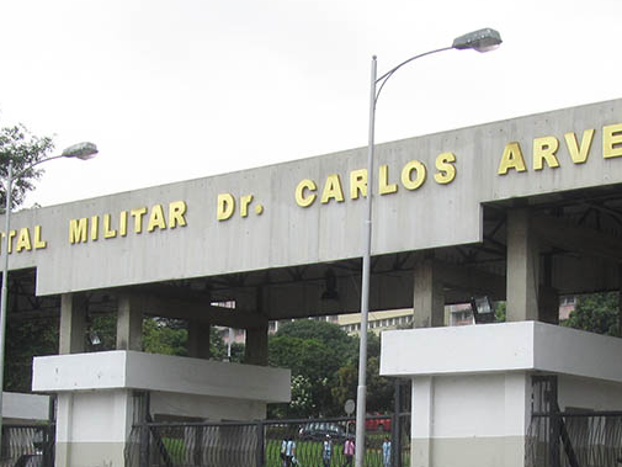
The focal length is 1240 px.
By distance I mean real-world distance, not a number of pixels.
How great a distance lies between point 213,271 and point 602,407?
8537 mm

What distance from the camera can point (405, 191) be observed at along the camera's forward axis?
74.3 feet

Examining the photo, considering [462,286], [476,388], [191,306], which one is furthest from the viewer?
[191,306]

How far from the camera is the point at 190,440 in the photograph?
92.5ft

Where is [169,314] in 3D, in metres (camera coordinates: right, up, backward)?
(-3.53, -2.03, -31.05)

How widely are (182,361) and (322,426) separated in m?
4.76

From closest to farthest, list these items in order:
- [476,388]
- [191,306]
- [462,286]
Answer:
[476,388] → [462,286] → [191,306]

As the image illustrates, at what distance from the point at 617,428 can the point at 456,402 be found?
287 centimetres

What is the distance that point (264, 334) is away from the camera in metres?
33.1

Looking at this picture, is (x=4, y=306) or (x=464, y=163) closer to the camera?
(x=464, y=163)

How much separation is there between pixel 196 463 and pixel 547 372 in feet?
33.3

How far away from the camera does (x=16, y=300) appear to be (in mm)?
37157

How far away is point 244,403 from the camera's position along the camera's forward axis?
31.7 metres

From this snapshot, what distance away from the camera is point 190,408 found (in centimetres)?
3023

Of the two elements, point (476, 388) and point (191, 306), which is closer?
point (476, 388)

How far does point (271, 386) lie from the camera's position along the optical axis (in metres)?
31.6

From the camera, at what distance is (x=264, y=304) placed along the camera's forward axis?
108 feet

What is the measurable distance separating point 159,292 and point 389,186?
940 cm

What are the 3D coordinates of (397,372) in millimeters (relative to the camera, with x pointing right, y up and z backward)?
(1556, -2510, -22271)

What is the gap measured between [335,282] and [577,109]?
461 inches

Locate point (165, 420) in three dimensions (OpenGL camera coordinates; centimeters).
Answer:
(-350, -451, -2985)

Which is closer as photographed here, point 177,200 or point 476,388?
point 476,388

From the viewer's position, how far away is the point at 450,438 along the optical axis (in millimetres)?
21889
